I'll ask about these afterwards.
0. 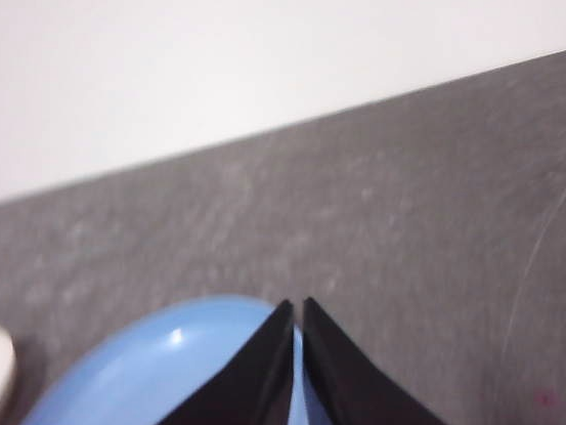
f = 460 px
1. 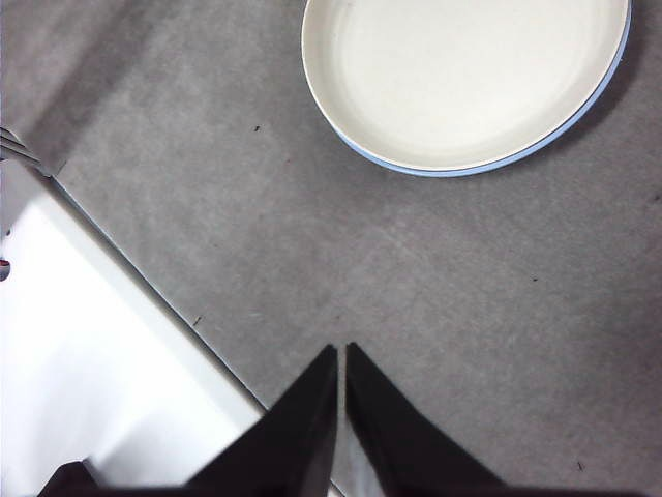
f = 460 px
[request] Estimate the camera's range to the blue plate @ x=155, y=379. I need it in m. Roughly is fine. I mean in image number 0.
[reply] 0.33 m.
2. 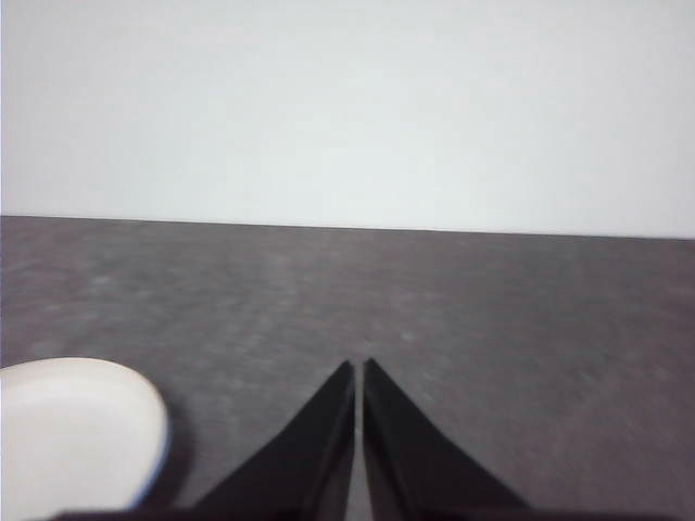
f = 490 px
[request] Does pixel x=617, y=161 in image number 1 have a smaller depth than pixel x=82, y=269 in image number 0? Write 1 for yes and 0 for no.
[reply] 1
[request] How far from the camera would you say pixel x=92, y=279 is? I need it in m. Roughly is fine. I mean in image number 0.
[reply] 0.51 m.
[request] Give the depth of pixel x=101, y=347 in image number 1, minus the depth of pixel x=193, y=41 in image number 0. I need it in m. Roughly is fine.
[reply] -0.31 m.
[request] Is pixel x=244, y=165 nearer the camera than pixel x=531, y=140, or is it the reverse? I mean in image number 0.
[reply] Pixel x=531, y=140.
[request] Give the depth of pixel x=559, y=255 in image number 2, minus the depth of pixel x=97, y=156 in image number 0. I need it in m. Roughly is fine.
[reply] -0.17 m.
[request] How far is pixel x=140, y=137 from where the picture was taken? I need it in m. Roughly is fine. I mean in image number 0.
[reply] 0.79 m.
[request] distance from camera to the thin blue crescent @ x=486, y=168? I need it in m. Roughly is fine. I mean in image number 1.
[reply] 0.29 m.
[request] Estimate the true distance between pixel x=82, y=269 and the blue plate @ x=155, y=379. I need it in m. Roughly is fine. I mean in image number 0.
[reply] 0.25 m.
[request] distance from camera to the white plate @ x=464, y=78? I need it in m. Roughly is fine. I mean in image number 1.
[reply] 0.31 m.
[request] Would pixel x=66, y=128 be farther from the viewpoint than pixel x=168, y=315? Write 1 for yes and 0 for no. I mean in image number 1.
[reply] 1
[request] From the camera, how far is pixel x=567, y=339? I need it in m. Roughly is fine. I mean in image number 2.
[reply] 0.49 m.
